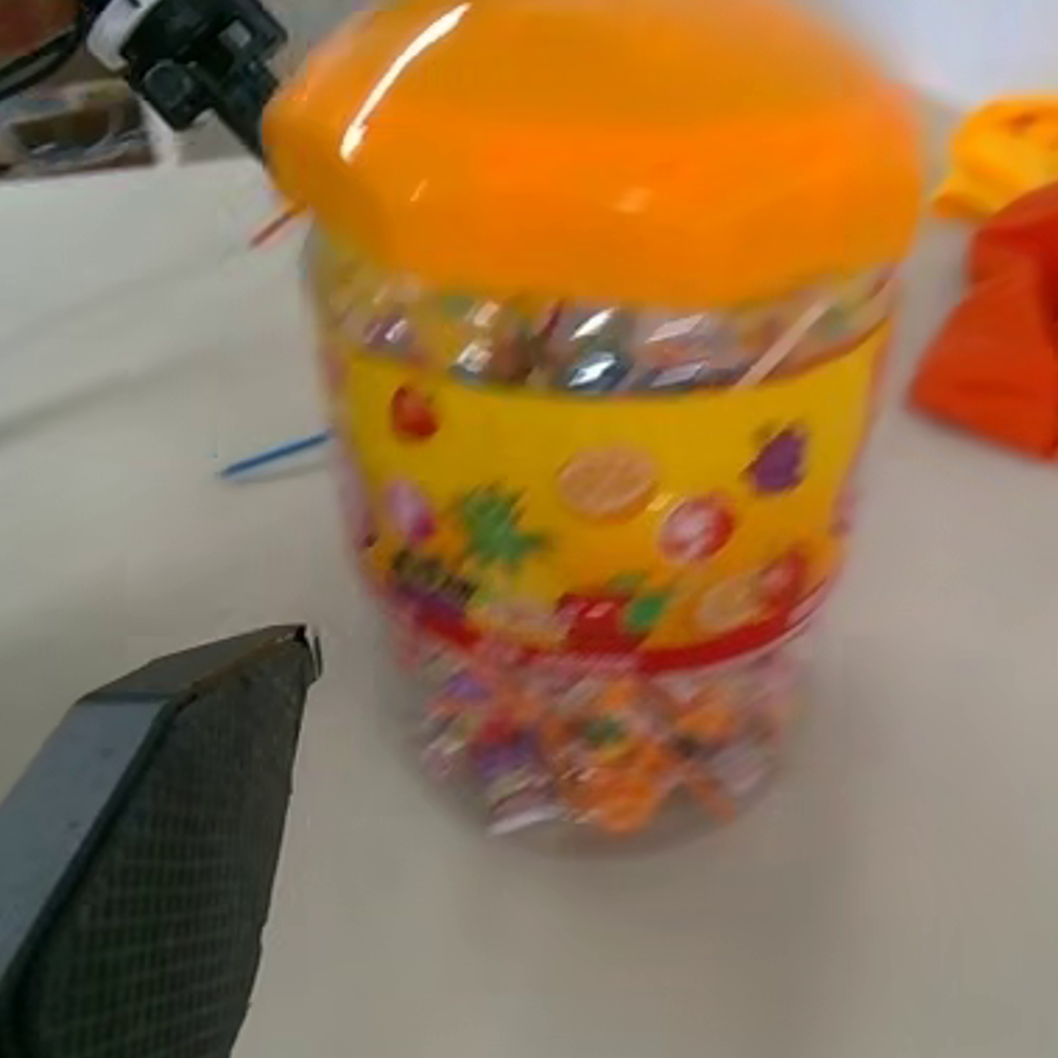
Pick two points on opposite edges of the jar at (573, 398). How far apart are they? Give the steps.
Real span ~ 12.2 cm
Opposite edges: (337, 450), (885, 331)
Apparent span = sqrt((885 - 337)**2 + (450 - 331)**2) = 561 px
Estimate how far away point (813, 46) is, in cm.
22.3
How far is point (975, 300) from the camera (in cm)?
52.9
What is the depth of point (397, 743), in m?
0.350
